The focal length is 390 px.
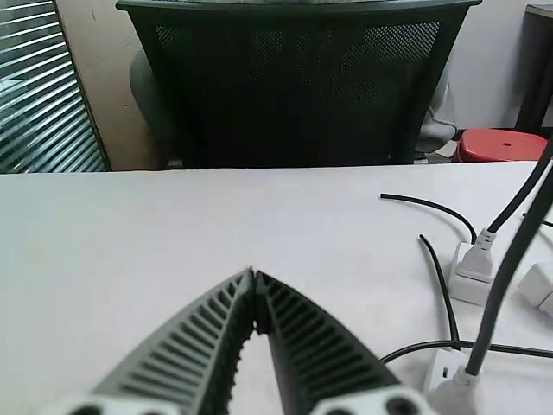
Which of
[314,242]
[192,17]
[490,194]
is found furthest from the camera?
[192,17]

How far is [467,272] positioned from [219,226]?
187 millimetres

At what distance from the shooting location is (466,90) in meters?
1.42

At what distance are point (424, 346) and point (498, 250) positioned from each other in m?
0.13

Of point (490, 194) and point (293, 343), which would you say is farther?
point (490, 194)

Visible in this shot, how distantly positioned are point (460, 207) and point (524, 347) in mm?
145

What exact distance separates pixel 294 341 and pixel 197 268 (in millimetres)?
197

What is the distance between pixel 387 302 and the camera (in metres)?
0.26

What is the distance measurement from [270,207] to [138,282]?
0.13 m

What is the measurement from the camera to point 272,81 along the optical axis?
0.52 meters

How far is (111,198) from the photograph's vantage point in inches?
14.32

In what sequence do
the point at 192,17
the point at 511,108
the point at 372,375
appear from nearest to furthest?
the point at 372,375
the point at 192,17
the point at 511,108

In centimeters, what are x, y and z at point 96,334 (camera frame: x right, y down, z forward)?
(-10.4, 8.0, 24.1)

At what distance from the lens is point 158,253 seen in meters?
0.30

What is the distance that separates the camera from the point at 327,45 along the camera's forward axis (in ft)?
1.60

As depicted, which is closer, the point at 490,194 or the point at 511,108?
the point at 490,194

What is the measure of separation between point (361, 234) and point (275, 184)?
100mm

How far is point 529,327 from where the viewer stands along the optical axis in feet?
0.80

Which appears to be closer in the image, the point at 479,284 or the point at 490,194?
the point at 479,284

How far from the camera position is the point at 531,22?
127.8cm

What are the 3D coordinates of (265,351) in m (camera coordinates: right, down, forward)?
(-0.001, 0.086, 0.229)

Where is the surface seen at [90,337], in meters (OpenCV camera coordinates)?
(-0.107, 0.082, 0.239)

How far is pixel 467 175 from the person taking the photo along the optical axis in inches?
15.52
